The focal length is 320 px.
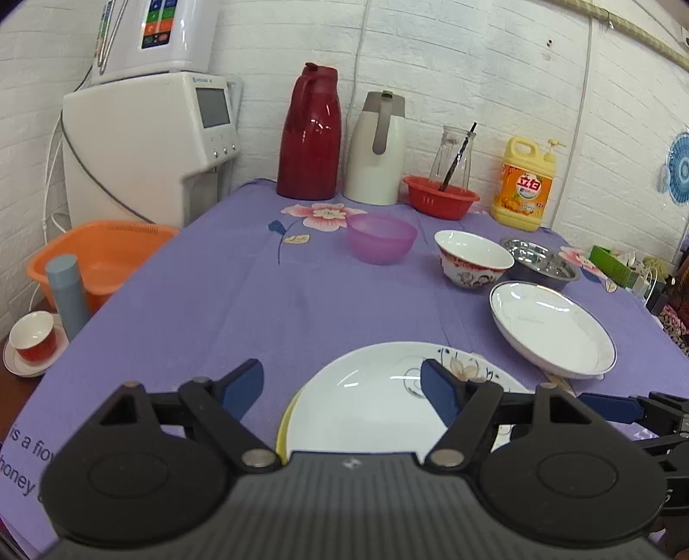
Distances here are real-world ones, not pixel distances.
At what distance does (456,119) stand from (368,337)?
69.0 cm

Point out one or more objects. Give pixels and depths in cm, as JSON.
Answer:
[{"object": "table", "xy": [258, 293], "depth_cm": 32.4}]

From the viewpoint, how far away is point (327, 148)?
637 mm

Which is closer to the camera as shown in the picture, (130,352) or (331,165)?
(130,352)

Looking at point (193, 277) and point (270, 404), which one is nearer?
point (270, 404)

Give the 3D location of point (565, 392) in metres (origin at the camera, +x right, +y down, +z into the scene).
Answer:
(0.065, 0.033, 0.081)

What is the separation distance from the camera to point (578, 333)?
1.090ft

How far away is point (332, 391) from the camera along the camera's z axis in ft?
0.668

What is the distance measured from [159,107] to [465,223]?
0.705 meters

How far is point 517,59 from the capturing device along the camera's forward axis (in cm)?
62.2

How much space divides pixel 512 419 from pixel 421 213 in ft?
2.109

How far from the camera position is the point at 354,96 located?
70.0 centimetres

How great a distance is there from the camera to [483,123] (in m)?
0.725

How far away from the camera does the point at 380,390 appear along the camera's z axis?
0.731 ft

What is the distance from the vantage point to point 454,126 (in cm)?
73.2

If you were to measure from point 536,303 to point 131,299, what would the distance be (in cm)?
47.6

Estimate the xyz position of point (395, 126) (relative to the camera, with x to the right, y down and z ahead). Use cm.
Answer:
(8.3, -33.4, 60.9)

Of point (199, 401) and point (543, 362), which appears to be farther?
point (543, 362)
